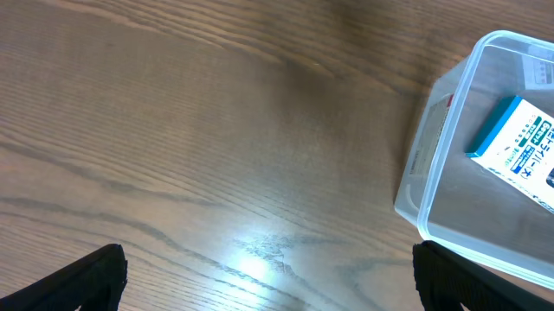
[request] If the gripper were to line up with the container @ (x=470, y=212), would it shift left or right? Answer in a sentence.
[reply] To grasp the container @ (x=470, y=212), the jaws have to slide right.
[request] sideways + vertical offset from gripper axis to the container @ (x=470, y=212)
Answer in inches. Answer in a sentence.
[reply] Move the gripper 8.5 inches to the right and 4.9 inches down.
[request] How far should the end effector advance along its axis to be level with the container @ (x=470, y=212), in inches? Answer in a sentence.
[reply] The approach depth from the fingertips to the container @ (x=470, y=212) is about 7.3 inches.
